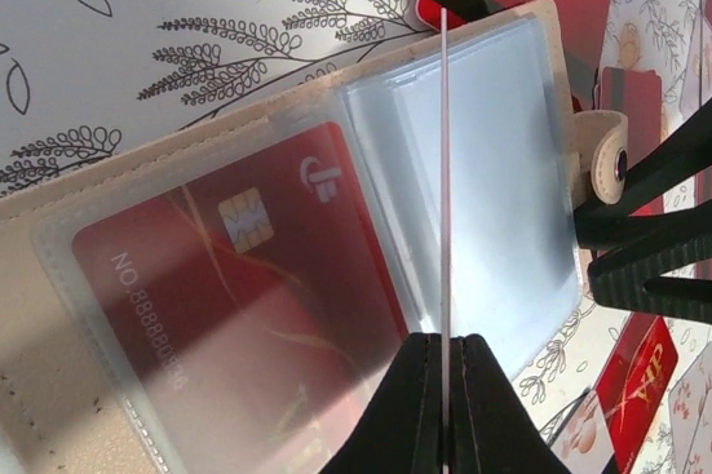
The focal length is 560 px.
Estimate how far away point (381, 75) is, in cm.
12.5
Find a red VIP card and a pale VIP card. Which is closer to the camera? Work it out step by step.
Red VIP card: pixel (234, 270), depth ≈ 10.5 cm
Pale VIP card: pixel (694, 386), depth ≈ 27.9 cm
Compare the depths: 10.5 < 27.9
Closer: red VIP card
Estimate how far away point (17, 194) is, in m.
0.085
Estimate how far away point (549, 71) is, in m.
0.169
